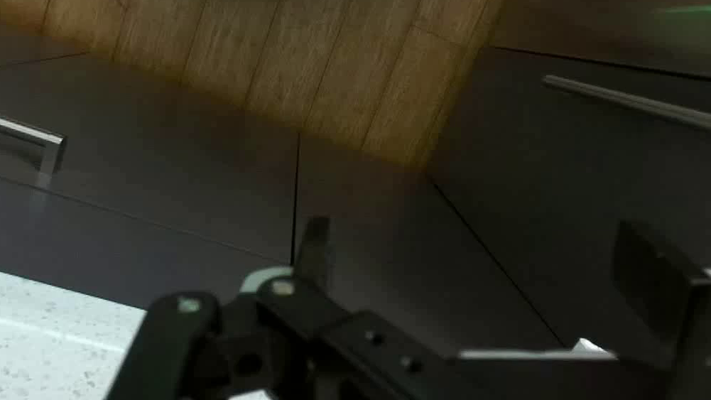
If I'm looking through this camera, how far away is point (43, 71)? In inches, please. 29.8 inches
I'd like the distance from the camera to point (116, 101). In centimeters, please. 76.7 centimeters
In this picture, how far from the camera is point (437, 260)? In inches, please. 27.5 inches
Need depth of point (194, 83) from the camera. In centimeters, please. 102.0 centimeters
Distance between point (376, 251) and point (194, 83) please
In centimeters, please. 58.2 centimeters
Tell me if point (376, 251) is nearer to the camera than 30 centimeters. no
